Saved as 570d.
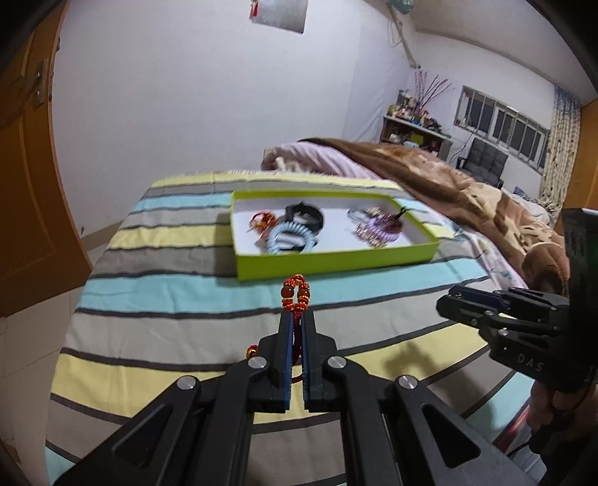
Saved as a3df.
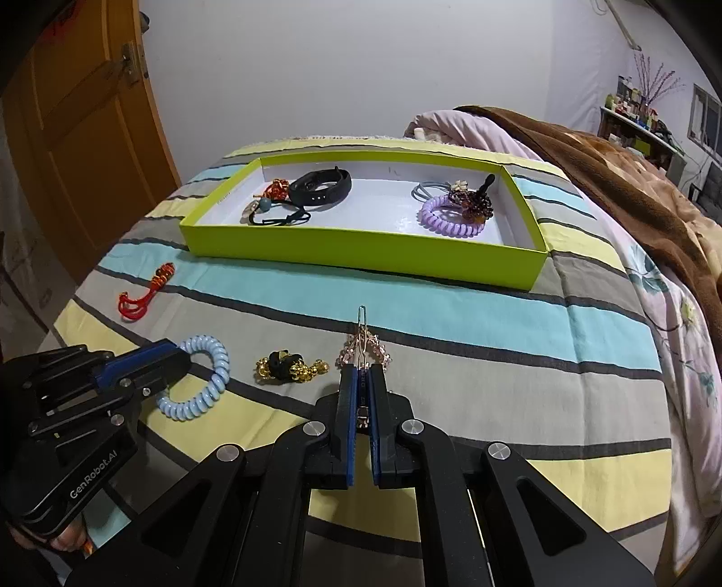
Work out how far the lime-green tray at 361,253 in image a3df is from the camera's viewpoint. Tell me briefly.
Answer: 6.7 in from the camera.
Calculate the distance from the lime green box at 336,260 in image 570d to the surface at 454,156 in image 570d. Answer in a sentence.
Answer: The distance is about 103.8 in.
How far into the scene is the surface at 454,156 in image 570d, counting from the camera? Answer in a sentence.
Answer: The camera is 75.2 in from the surface at 454,156 in image 570d.
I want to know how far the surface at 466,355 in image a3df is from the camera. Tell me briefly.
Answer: 5.4 in.
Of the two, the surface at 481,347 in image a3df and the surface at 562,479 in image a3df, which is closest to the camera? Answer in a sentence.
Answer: Pretty sure it's the surface at 562,479 in image a3df.
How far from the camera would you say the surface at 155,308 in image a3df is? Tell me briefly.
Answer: 7.0 in from the camera.
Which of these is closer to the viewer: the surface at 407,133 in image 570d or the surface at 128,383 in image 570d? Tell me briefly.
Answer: Should be the surface at 128,383 in image 570d.
